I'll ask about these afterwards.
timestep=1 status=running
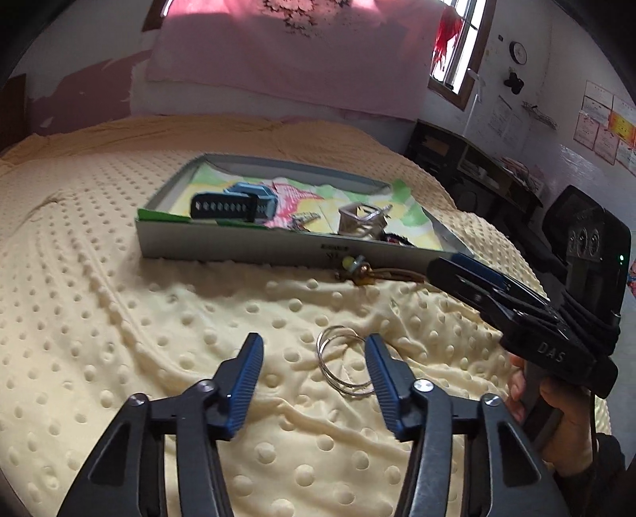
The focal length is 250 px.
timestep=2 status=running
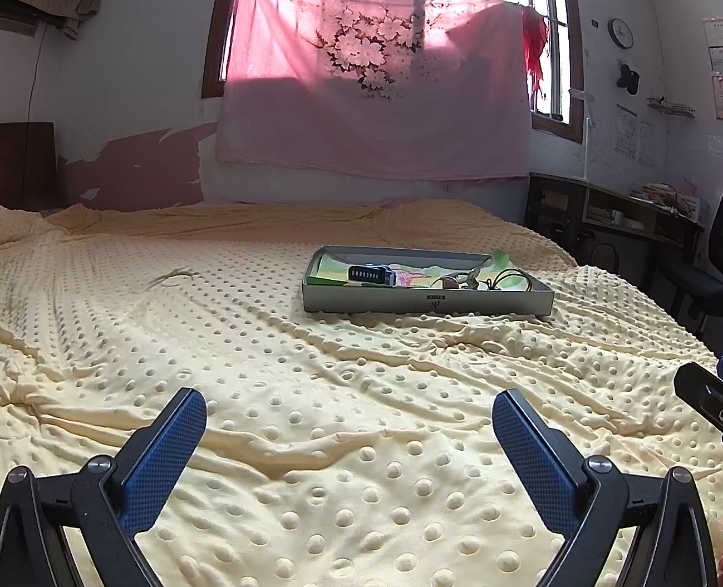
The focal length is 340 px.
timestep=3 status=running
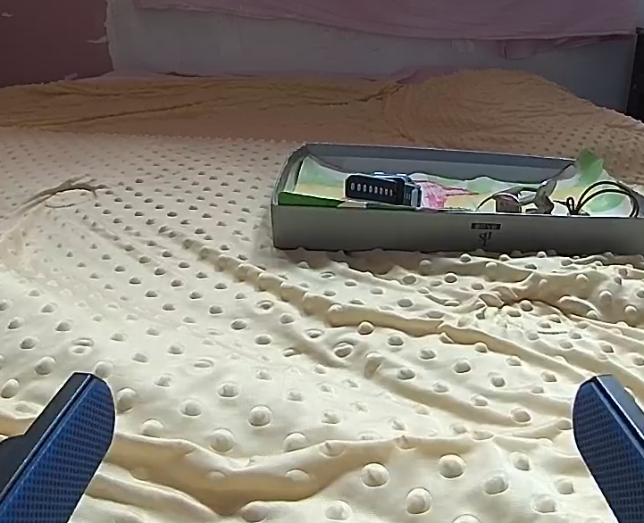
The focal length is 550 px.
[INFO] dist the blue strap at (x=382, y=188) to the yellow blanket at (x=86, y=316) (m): 0.231
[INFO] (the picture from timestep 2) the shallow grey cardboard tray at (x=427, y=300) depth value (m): 0.417
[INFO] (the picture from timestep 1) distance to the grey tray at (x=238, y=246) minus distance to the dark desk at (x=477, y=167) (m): -0.766
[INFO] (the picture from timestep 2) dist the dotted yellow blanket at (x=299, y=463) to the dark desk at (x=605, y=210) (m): 1.472
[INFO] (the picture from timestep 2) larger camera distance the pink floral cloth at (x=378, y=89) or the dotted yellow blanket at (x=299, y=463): pink floral cloth
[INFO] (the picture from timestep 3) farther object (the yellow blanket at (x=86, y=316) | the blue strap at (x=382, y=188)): blue strap
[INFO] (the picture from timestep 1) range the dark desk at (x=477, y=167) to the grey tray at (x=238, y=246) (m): 1.283
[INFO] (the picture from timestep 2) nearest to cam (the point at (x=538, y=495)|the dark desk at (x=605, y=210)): point at (x=538, y=495)
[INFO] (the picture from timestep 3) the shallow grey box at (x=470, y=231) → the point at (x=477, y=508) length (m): 0.263
